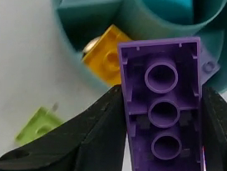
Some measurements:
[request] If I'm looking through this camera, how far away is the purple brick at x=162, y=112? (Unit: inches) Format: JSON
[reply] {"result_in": 5.5}
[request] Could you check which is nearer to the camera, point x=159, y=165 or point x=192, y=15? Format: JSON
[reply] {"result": "point x=159, y=165"}
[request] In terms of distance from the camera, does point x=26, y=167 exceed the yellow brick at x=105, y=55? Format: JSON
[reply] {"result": false}
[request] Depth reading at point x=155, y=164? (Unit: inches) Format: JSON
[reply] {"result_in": 5.7}
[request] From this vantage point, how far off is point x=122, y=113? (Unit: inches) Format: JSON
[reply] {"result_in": 5.2}
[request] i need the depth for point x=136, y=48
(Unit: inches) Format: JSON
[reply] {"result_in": 5.2}
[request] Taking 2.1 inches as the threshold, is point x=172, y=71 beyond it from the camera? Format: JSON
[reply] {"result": true}
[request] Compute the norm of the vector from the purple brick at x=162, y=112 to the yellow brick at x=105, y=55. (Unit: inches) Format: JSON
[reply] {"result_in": 3.2}
